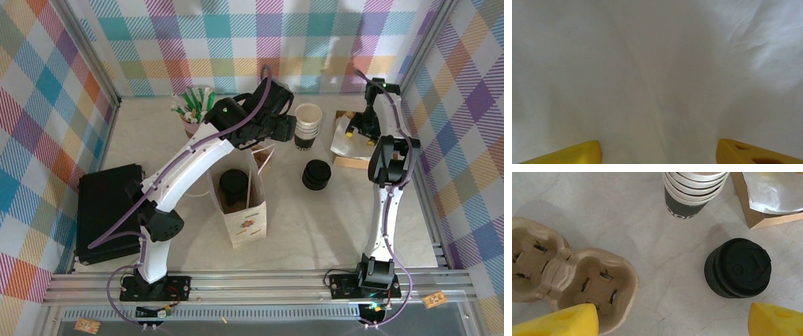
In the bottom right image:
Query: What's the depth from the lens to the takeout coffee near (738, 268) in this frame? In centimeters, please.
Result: Approximately 34.3 cm.
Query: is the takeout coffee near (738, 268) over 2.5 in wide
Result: Yes.
